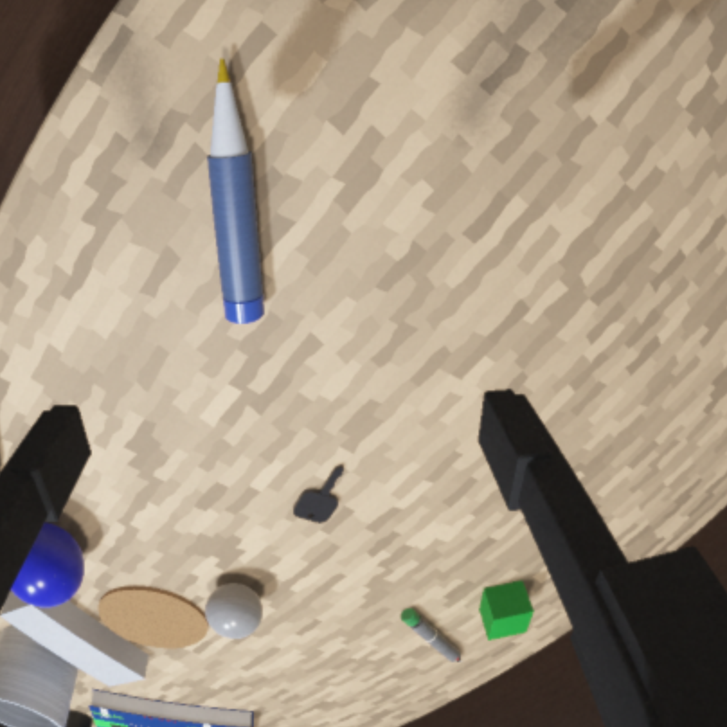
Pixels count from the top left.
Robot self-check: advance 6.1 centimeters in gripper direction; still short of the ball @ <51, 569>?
yep
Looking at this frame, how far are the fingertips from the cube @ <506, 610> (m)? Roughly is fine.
0.32 meters
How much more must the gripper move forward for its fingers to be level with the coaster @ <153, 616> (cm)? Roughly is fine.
14 centimeters
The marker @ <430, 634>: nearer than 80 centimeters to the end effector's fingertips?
yep
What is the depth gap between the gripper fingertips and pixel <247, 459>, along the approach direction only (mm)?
136 millimeters
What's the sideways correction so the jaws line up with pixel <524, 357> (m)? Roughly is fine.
right by 0.12 meters
